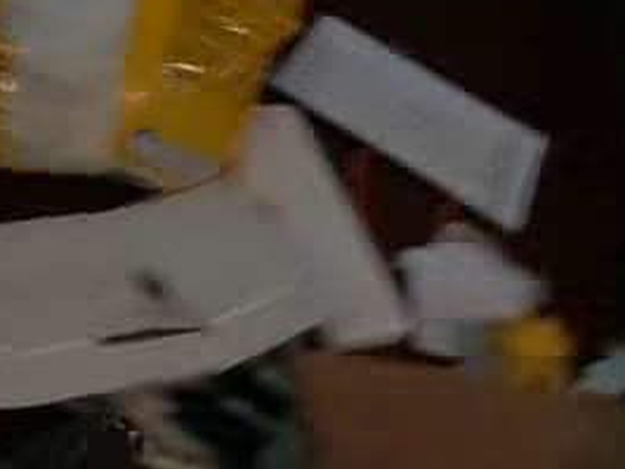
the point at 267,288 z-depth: 23.8 cm
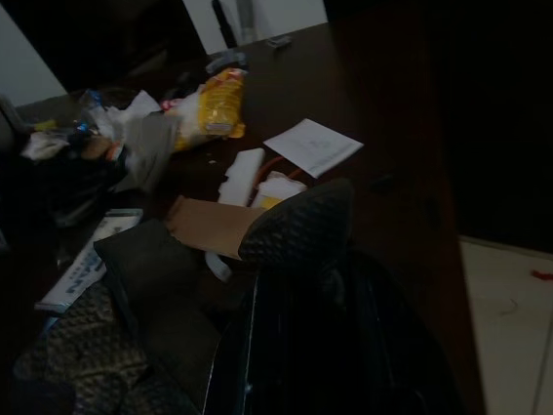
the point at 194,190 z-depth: 37.9 cm
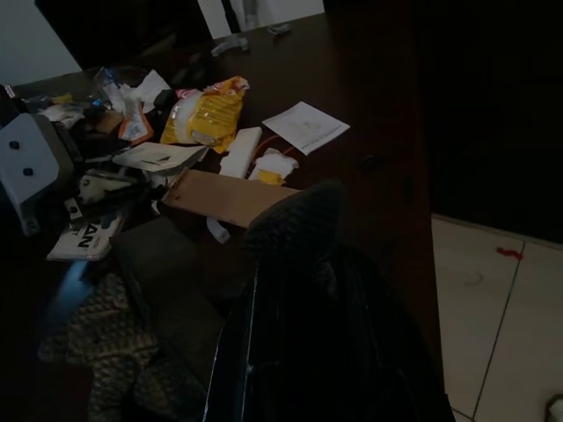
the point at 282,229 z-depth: 9.0 cm
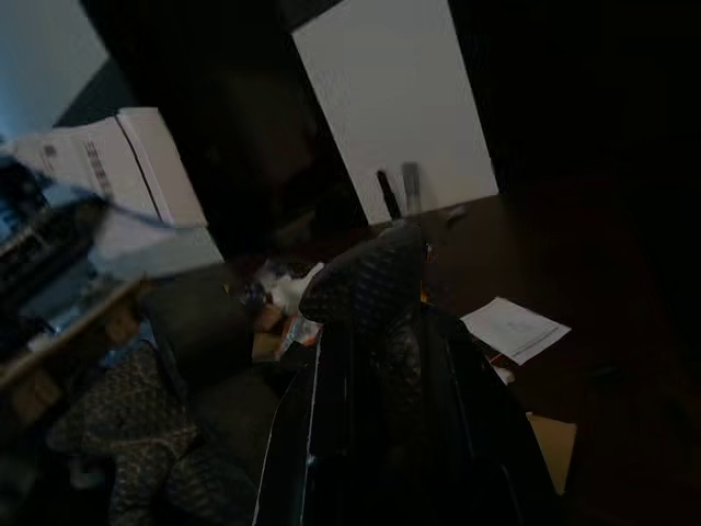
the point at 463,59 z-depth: 70.5 cm
